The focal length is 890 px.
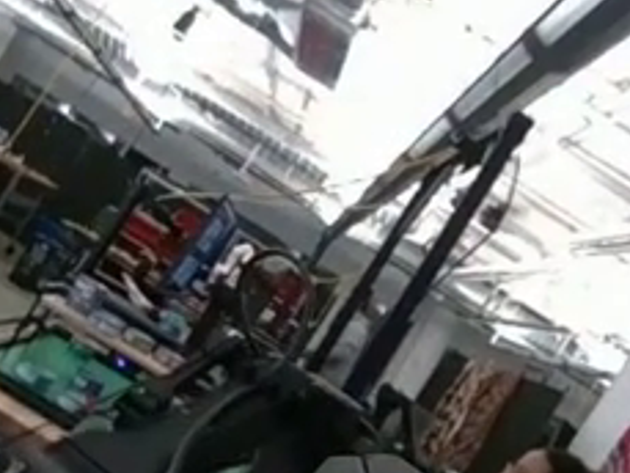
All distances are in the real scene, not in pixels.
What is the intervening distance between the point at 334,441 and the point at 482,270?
4.345 metres

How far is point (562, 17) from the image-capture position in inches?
105.75

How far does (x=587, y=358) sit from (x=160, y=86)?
9.177ft

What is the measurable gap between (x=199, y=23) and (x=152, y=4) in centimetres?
27.7

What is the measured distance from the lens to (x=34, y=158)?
4995 millimetres

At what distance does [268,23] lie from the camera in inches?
195.24

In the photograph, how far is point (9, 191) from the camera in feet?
16.369

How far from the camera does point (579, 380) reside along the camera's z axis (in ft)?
16.197

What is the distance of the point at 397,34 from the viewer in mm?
4668

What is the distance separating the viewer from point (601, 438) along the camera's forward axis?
4589 millimetres

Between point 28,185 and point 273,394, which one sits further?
point 28,185

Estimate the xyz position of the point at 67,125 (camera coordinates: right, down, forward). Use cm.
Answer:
(-137.1, -60.5, 499.4)

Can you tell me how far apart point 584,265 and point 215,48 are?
2.314 metres

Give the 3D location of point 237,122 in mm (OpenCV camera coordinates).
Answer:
(-433, -622, 5068)

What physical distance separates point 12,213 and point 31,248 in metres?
0.225

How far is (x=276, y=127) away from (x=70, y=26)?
1.261 m

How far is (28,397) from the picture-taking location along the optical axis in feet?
5.950

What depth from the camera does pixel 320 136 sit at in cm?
501.4

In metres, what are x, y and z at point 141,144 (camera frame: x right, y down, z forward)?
(-0.989, -0.513, 5.145)
